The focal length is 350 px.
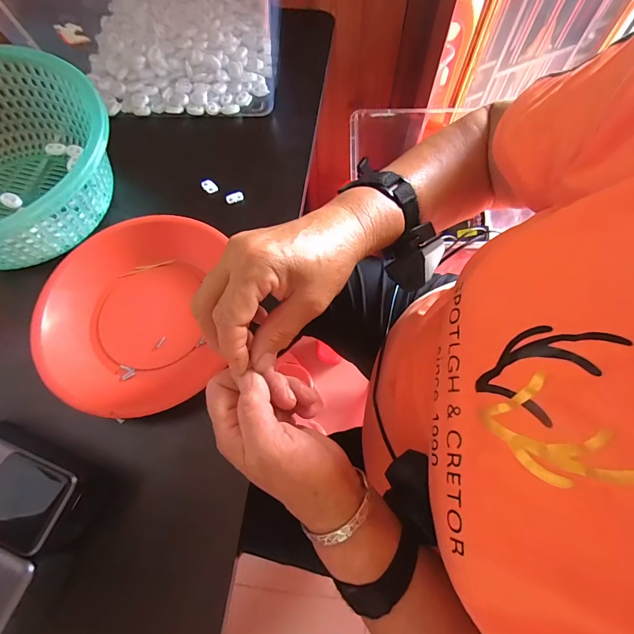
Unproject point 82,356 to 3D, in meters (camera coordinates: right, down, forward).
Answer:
(-0.214, 0.036, 0.320)

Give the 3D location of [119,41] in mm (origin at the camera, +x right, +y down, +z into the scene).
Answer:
(-265, -368, 469)

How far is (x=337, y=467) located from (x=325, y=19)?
2.008 ft

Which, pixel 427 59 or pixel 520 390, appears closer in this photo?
pixel 520 390

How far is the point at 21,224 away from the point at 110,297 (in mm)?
91

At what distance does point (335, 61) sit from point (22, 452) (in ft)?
2.668

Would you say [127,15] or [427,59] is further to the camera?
[427,59]

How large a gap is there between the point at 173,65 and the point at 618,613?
0.620 m

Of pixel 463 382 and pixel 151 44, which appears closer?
pixel 463 382

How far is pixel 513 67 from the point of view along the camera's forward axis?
0.691 m

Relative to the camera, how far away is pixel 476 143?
29.9 centimetres

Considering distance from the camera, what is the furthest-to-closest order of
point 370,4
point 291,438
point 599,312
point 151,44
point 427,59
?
point 427,59
point 370,4
point 151,44
point 291,438
point 599,312

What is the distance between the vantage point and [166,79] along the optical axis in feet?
1.480

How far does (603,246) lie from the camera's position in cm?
17.0

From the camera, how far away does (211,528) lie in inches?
19.16

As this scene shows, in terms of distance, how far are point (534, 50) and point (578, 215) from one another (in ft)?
2.493

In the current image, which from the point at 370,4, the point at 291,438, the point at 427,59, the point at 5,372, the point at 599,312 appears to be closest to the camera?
the point at 599,312

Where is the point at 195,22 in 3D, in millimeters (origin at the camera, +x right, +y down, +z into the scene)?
(-161, -389, 464)

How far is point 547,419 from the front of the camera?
6.78 inches

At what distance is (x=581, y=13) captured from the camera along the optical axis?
0.658 meters

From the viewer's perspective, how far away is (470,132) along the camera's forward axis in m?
0.305

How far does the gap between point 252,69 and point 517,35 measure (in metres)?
0.533

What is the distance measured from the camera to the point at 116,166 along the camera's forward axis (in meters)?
0.486
